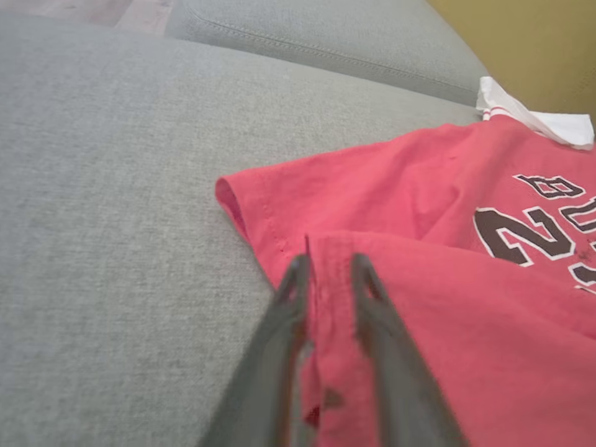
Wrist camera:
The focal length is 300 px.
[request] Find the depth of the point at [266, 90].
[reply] 22.9 cm.
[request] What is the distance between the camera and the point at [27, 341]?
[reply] 10.0 cm.
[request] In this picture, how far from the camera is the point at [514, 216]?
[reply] 18.5 cm.
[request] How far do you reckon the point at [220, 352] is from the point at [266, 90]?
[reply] 18.8 cm.
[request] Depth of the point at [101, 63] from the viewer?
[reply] 20.9 cm.
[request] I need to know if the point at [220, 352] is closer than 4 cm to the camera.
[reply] No.
